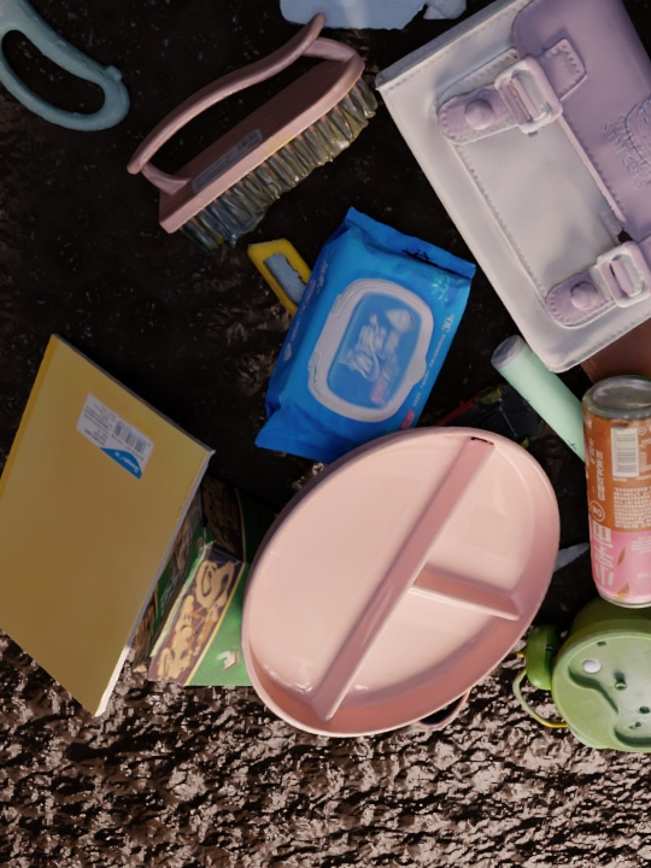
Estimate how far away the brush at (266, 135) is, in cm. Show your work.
Edges: (159, 220), (356, 50)
Actual size across the line of sight: about 14.9 cm
Size in the image = sqrt((356 - 159)^2 + (220 - 50)^2) = 260 px
Focal length: about 1110 px
Depth = focal length * actual size / size in the image = 1110 * 14.9 / 260 = 63.6 cm
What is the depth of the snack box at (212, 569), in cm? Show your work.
Edges: (214, 478), (184, 685)
Actual size across the line of sight: about 13.9 cm
Size in the image = sqrt((214 - 184)^2 + (685 - 478)^2) = 209 px
Depth = focal length * actual size / size in the image = 1110 * 13.9 / 209 = 73.8 cm
